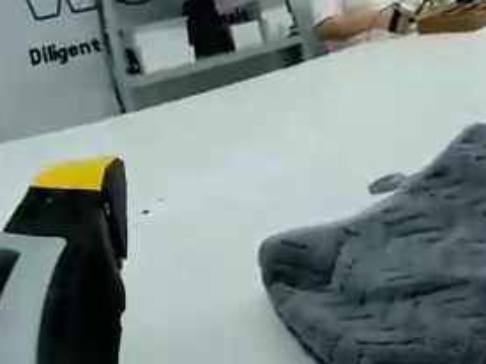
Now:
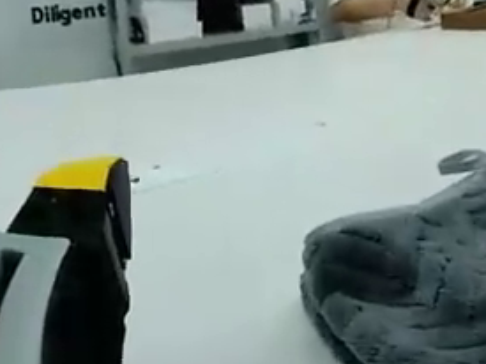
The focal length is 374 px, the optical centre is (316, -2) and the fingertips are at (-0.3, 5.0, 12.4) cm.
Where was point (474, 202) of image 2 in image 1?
[391, 216]
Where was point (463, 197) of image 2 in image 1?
[382, 212]
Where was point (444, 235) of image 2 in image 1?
[361, 243]
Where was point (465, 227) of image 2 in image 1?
[380, 237]
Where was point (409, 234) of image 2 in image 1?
[332, 242]
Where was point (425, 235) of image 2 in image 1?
[346, 243]
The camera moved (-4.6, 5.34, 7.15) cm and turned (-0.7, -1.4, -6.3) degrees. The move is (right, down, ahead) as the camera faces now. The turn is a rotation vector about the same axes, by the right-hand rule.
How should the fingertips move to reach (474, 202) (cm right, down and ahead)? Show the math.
Match in image 1: (391, 216)
Lens distortion: too large to triangulate
Depth ~ 17.5 cm
Right of the camera ~ 8.9 cm
Down from the camera ~ 11.5 cm
From the fingertips = (right, down, depth) - fingertips = (8.9, 11.5, 17.5) - (-0.3, 5.0, 12.4) = (9.2, 6.5, 5.1) cm
Between the fingers? no
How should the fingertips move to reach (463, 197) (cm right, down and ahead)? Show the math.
Match in image 1: (382, 212)
Lens distortion: too large to triangulate
Depth ~ 18.2 cm
Right of the camera ~ 8.5 cm
Down from the camera ~ 11.5 cm
From the fingertips = (right, down, depth) - fingertips = (8.5, 11.5, 18.2) - (-0.3, 5.0, 12.4) = (8.8, 6.5, 5.8) cm
Between the fingers? no
